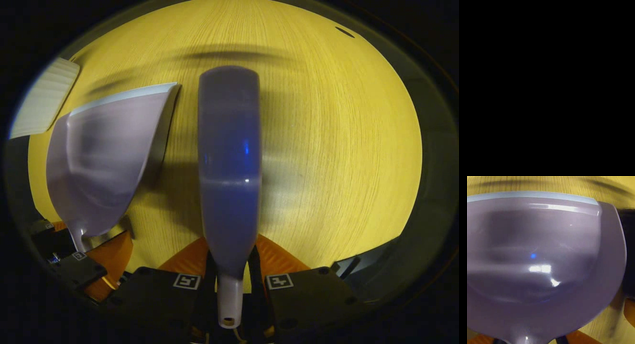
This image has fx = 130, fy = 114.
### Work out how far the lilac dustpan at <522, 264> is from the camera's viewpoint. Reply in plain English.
The estimated depth of the lilac dustpan at <522, 264> from the camera is 14.7 centimetres.

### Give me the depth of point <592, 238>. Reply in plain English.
The estimated depth of point <592, 238> from the camera is 16.0 centimetres.

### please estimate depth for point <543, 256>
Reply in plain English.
Point <543, 256> appears at a camera distance of 15.2 centimetres.

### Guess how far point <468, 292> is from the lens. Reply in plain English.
Point <468, 292> lies at roughly 12.5 centimetres from the camera.

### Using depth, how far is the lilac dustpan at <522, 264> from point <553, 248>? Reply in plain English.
The distance separating the lilac dustpan at <522, 264> and point <553, 248> is roughly 4.2 centimetres.

